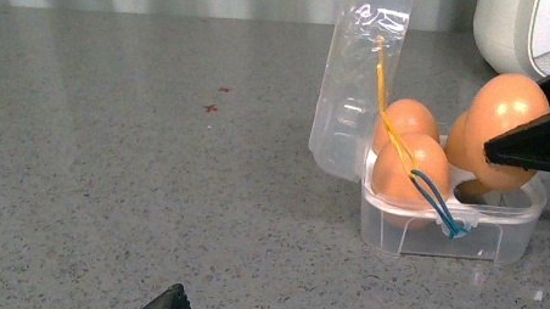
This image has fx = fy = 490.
Should a stitched panorama frame go on the left or right edge to reveal more space on the egg at x=510, y=101's side of the gripper?
1) right
2) left
Answer: 1)
If the left half of the photo were blacked out, could you still see the egg at x=510, y=101?
1) yes
2) no
Answer: 1)
